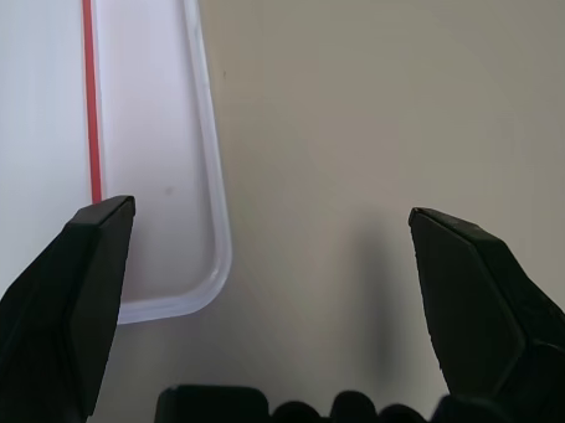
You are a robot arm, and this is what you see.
Question: From the camera, how far is pixel (560, 89)? [cm] Leave out the unit.
Answer: 17.2

Question: What's the camera's distance to pixel (325, 163)? [cm] Leave out the unit.
Answer: 15.8

Question: From the camera's point of view, which is nearer: pixel (338, 371) or pixel (19, 17)?
Answer: pixel (338, 371)

Question: What depth does the camera see pixel (487, 189) at? [cm] Leave out the unit.
Answer: 16.0

Question: Compute the depth of pixel (470, 316) in camera coordinates. [cm] Leave out the unit.
Answer: 9.7

